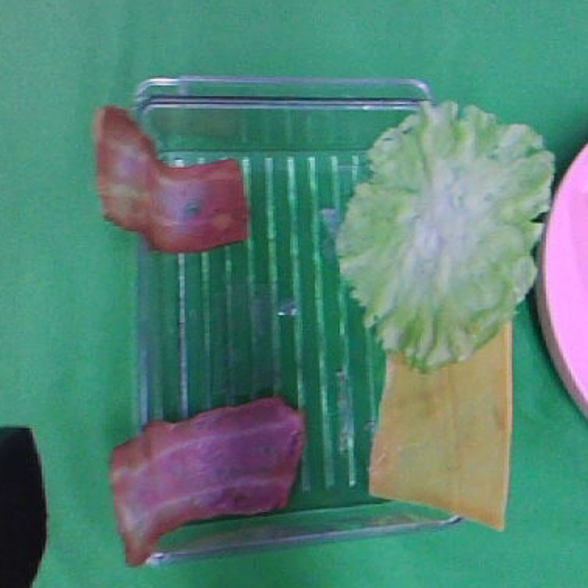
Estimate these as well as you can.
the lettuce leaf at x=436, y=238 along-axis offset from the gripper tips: 8.5 inches
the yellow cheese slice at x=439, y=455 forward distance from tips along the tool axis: 7.0 inches
